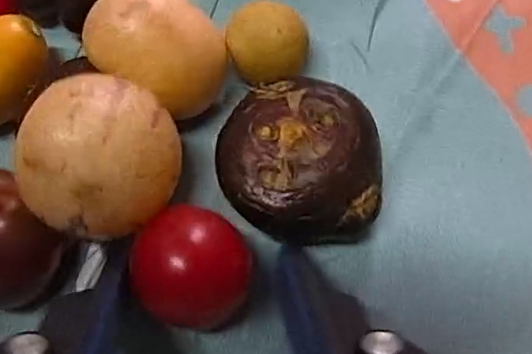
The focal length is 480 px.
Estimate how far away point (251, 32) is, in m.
0.137
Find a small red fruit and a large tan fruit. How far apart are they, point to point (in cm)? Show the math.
Small red fruit: pixel (191, 266), depth ≈ 10.4 cm
Large tan fruit: pixel (100, 156), depth ≈ 10.1 cm
Gap in the image plane ≈ 3.2 cm
Depth gap = 10.4 − 10.1 = 0.3 cm
Total distance = √(gap in the image plane² + depth gap²) = √(3.2² + 0.3²) = 3.2 cm
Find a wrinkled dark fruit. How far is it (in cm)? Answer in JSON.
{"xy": [299, 164], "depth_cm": 11.1}
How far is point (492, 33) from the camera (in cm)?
14.4
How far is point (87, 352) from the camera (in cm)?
7.9
